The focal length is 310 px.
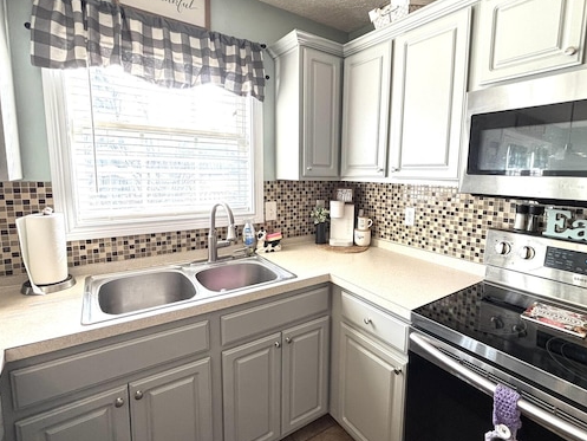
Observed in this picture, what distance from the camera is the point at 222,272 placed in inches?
72.3

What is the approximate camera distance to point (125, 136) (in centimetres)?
168

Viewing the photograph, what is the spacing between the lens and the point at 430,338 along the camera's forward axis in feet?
3.58

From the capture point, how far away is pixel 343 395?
1.64 meters

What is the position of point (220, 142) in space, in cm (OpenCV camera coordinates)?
(-43, -47, 193)

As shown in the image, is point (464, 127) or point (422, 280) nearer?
point (464, 127)

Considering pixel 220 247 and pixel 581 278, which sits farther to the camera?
pixel 220 247

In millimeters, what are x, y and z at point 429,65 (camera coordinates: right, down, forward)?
(653, -740, 1407)

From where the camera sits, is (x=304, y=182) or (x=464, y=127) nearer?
(x=464, y=127)

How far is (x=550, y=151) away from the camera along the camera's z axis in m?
0.99

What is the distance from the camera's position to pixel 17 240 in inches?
58.8

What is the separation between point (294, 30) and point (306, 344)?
1821 mm

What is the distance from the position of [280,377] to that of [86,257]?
3.62 ft

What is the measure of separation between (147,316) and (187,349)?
0.22 m

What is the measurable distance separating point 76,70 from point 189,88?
0.48m

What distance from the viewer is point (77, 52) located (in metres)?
1.45

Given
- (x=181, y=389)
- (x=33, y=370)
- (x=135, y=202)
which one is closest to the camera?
(x=33, y=370)

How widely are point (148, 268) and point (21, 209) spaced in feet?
1.87

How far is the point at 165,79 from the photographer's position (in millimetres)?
1657

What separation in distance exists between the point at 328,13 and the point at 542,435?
232 cm

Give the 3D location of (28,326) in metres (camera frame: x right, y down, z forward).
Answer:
(-0.85, 0.34, 1.14)

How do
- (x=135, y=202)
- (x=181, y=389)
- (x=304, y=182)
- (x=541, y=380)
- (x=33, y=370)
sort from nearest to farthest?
(x=541, y=380)
(x=33, y=370)
(x=181, y=389)
(x=135, y=202)
(x=304, y=182)

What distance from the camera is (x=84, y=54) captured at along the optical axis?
57.6 inches
